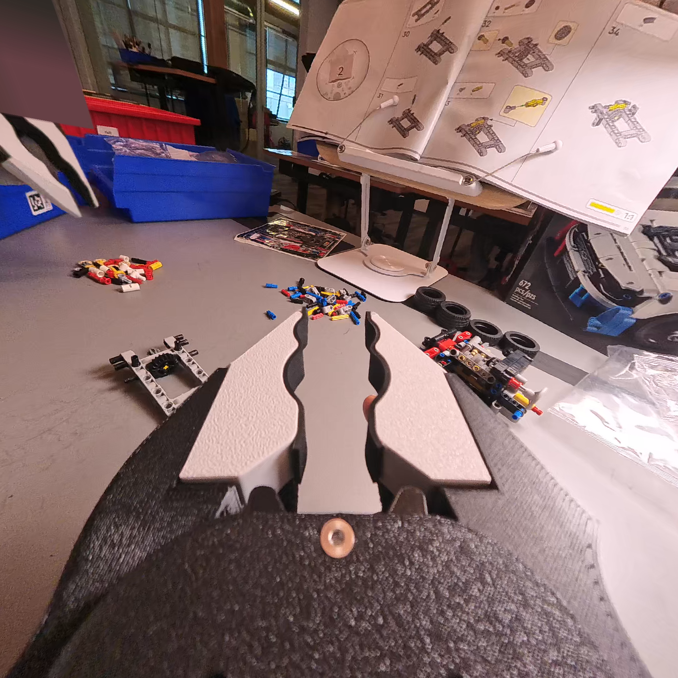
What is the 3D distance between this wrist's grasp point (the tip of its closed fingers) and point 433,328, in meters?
0.253

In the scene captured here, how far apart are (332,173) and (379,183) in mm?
357

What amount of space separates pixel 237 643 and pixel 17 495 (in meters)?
0.204

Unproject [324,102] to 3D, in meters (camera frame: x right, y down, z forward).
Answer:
(-0.022, -0.360, 0.433)

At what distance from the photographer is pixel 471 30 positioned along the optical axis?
0.331 m

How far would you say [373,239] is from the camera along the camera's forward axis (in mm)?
2483

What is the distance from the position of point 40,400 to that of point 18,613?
0.132 metres

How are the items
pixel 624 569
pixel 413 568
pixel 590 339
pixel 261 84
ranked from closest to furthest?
pixel 413 568 → pixel 624 569 → pixel 590 339 → pixel 261 84

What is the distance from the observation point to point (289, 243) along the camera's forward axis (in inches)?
21.10

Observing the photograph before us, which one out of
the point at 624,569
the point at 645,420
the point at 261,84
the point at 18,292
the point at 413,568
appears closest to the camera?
the point at 413,568

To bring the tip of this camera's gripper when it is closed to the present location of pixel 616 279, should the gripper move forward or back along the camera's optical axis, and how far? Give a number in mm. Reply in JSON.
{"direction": "forward", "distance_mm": 212}

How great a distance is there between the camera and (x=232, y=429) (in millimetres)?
74

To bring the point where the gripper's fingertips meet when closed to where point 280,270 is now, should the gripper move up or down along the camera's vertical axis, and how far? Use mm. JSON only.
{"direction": "up", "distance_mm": 91}

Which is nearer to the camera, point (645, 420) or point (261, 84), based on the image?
point (645, 420)

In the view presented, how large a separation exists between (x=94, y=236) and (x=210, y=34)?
15.416 feet

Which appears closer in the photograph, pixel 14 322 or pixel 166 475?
pixel 166 475

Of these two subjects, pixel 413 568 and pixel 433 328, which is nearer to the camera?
pixel 413 568

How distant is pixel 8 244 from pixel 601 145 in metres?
0.709

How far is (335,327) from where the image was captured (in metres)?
0.339

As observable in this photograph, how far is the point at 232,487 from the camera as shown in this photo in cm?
6.2

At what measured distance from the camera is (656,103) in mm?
284

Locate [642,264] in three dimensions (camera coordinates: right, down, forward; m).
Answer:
(0.366, -0.090, 0.343)

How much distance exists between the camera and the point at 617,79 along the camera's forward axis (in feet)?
0.953

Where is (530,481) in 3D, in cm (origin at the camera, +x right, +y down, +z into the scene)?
(4.2, 3.1, 6.2)

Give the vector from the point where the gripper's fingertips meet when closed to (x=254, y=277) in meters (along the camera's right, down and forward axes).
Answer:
(-0.121, -0.073, 0.252)

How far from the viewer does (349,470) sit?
199 mm

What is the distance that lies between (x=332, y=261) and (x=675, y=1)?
600 millimetres
